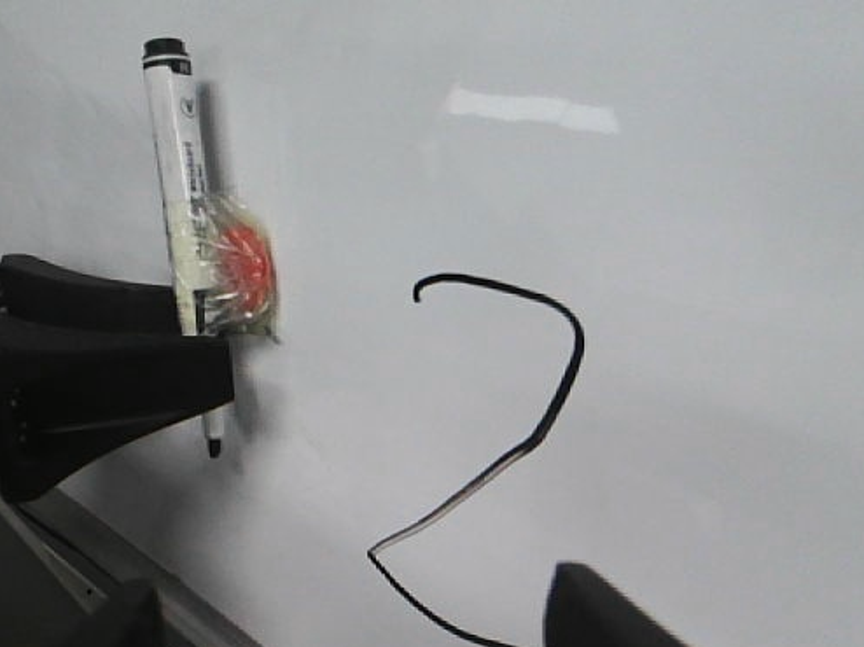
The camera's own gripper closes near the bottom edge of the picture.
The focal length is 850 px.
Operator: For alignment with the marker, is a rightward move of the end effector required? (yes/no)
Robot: no
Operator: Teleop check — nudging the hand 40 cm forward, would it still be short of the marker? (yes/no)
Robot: no
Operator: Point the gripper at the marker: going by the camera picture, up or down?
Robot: up
